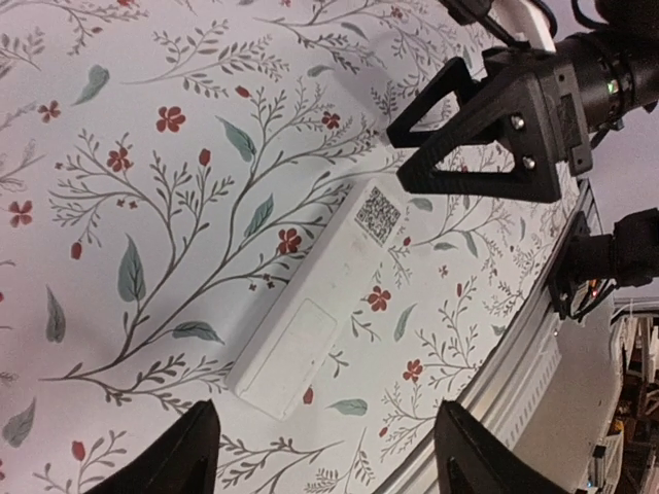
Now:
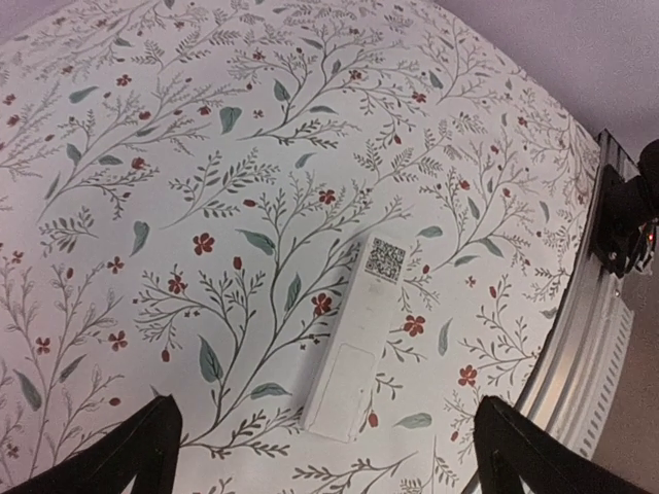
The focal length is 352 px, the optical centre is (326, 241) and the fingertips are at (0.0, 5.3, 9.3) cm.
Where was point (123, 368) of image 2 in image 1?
[16, 254]
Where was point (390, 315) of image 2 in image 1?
[365, 280]
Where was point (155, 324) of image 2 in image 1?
[75, 204]
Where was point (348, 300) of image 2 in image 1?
[327, 247]
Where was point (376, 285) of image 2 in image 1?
[361, 241]
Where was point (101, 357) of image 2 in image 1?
out of view
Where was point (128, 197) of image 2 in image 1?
[97, 33]
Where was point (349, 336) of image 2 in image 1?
[316, 292]
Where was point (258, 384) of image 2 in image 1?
[187, 320]
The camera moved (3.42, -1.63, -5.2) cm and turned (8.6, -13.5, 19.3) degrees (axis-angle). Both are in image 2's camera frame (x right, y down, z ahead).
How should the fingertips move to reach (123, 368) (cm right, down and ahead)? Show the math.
Match in image 1: (16, 254)
Lens distortion: too large to triangulate
Depth by eye ≈ 19.7 cm
Right of the camera ≈ -13.6 cm
Down from the camera ≈ 8.5 cm
Offset = (right, down, depth) − fingertips = (-13.6, 8.5, 19.7) − (0.0, 5.3, 9.3) = (-13.6, 3.2, 10.4) cm
Is that point where the fingertips would close? no
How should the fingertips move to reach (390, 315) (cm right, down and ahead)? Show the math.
Match in image 1: (365, 280)
Lens distortion: small
With the camera's turn undone = (365, 280) rotated by (-8.6, 13.5, -19.3) degrees = (475, 307)
Disparity in x = 475 − 390 = 85 px
Pixels from centre = 475 − 326 = 149 px
Depth = (focal length × move right − pixels from centre × move ahead) / disparity = (352 × 3.42 − 149 × (-5.2)) / 85 = (1203.84 − (-774.8)) / 85 = 1978.64 / 85 = 23.3 cm
Right of the camera ≈ 4.4 cm
Down from the camera ≈ 5.0 cm
Offset = (right, down, depth) − fingertips = (4.4, 5.0, 23.3) − (0.0, 5.3, 9.3) = (4.4, -0.3, 14.0) cm
Is that point where the fingertips would close? no
